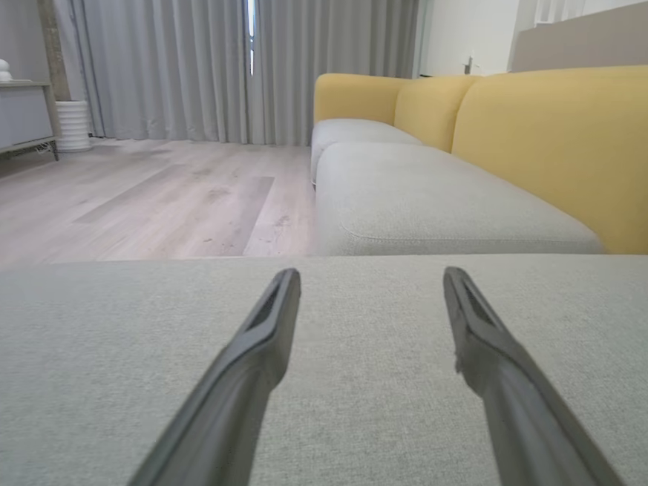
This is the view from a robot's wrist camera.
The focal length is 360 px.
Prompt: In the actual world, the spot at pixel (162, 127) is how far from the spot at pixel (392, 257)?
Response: Approx. 373.4 cm.

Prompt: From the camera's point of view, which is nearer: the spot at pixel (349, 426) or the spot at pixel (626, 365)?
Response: The spot at pixel (349, 426).

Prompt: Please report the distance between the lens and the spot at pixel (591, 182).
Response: Approx. 74.6 cm.

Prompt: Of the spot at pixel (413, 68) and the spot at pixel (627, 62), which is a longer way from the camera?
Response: The spot at pixel (413, 68).

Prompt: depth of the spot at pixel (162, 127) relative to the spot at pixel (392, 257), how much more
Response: Approx. 318.4 cm.

